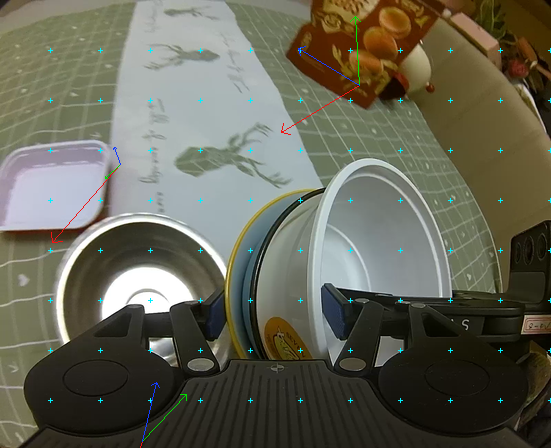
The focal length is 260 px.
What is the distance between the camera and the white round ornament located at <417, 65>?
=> 53.0 cm
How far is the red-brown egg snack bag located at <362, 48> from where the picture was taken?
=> 44.8 cm
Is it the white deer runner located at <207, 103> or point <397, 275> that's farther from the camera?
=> the white deer runner located at <207, 103>
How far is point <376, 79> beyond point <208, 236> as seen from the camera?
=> 20.8 cm
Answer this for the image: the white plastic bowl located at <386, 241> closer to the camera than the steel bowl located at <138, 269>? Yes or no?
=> yes
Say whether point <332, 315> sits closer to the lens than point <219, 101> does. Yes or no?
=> yes
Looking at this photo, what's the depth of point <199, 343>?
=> 6.9 cm
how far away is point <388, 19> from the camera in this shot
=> 38.1 cm
